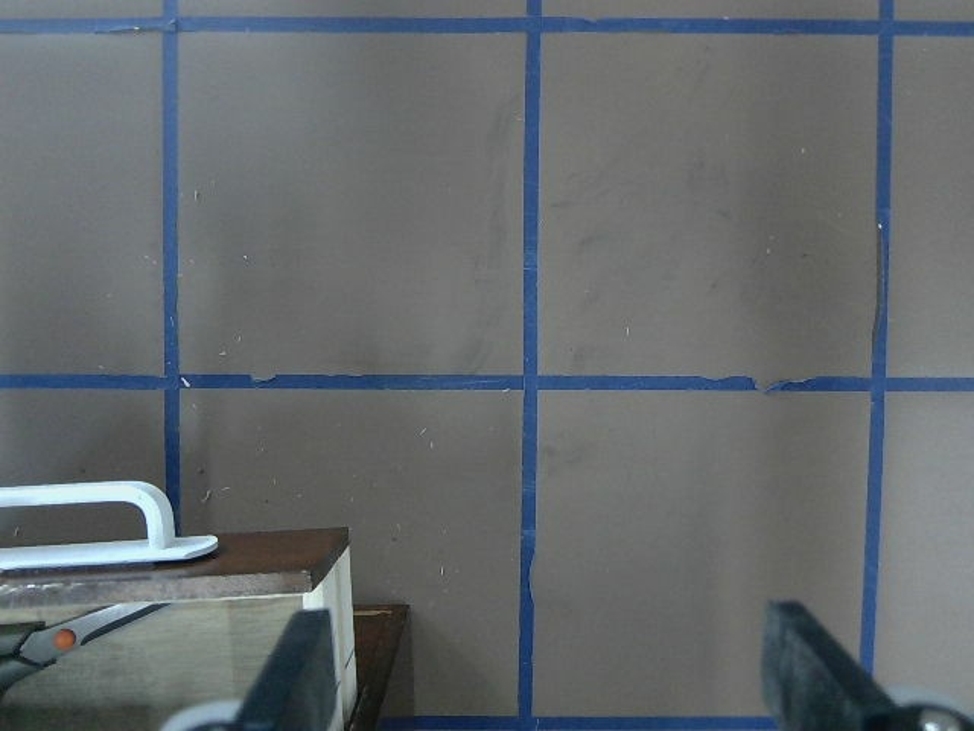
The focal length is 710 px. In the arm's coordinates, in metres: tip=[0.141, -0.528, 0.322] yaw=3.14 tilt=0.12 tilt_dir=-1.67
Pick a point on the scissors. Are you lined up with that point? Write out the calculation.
Scissors: at (32, 646)
Where the gripper would land: (507, 459)
Gap right in the image ≈ -0.246 m
Gap up in the image ≈ -0.074 m
Image right, in the arm's axes = (cos(yaw), sin(yaw)) = (cos(3.14), sin(3.14)) = (-1.000, 0.002)
Image up, in the arm's axes = (-sin(yaw), cos(yaw)) = (-0.002, -1.000)
Move = gap right · image right + gap up · image up = -0.246 · (-1.000, 0.002) + (-0.074) · (-0.002, -1.000) = (0.246, 0.074) m
Target = tip + move = (0.141, -0.528) + (0.246, 0.074) = (0.387, -0.454) m
Distance to move = √(0.246² + 0.074²) = 0.257 m
Lined up (within 0.02 m)? 0.257 ≥ 0.02, so no
